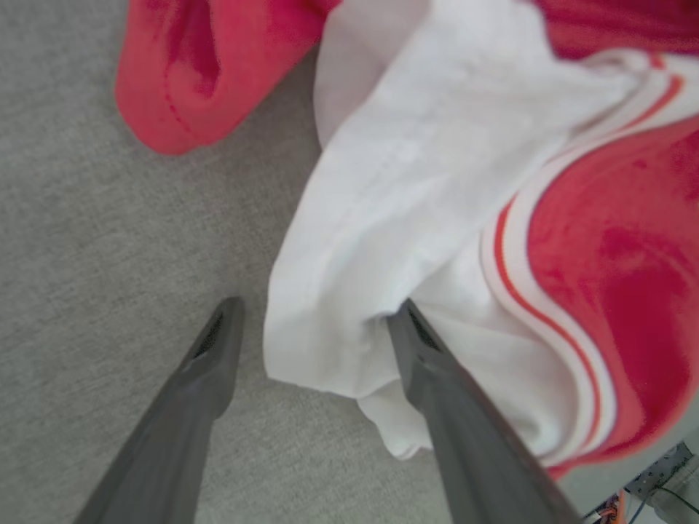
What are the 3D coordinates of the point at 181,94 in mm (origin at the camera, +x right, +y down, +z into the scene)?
(-38, -39, 77)

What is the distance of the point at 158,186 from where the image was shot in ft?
0.281

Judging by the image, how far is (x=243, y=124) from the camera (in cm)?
8.9

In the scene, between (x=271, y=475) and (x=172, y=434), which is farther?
(x=271, y=475)

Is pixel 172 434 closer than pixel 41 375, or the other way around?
pixel 172 434

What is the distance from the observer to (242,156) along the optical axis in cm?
9.0

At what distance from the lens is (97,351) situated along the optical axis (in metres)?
0.087

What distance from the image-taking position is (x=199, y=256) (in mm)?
91

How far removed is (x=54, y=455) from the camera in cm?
8.8

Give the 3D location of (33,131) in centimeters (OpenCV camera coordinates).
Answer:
(-7.6, -3.2, 7.6)

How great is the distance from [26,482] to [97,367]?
0.129 ft

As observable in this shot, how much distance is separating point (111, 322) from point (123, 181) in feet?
0.120

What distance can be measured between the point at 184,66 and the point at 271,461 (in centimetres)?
11.1

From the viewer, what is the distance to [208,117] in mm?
79

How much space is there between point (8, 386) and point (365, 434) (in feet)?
0.333

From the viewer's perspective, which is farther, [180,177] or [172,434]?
[180,177]

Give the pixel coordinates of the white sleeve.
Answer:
(408, 203)

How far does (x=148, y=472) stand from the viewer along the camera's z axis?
5.5 centimetres
